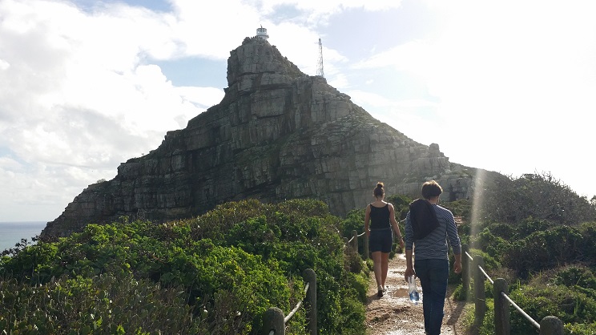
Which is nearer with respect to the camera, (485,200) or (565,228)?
(565,228)

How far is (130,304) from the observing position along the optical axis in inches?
152

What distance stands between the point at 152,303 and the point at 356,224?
15.0 metres

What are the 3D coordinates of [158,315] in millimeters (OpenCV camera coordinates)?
(-1156, 1222, 3949)

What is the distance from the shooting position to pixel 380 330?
8.43m

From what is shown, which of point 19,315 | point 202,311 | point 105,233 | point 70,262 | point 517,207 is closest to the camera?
point 19,315

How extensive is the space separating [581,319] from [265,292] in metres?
5.30

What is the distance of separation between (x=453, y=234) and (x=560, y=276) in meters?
5.22

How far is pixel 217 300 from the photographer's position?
477cm

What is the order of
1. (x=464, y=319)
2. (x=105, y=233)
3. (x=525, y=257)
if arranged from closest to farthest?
(x=105, y=233) → (x=464, y=319) → (x=525, y=257)

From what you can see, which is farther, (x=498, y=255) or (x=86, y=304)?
(x=498, y=255)

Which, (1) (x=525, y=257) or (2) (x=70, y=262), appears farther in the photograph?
(1) (x=525, y=257)

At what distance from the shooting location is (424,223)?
21.7ft

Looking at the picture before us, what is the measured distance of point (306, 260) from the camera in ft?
25.3

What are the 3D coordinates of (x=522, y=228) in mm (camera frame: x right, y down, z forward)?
(7381, 2013, 15688)

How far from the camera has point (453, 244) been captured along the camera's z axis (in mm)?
6719

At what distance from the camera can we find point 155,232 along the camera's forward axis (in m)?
7.93

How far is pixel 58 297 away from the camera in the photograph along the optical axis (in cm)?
389

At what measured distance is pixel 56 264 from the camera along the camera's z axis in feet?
18.0

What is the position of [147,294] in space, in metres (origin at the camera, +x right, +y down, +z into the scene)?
(-1.32, 1.12, 4.21)

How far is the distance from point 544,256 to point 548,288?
3.91m

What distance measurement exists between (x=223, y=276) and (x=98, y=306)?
1.80 meters

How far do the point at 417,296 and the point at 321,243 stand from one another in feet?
9.21
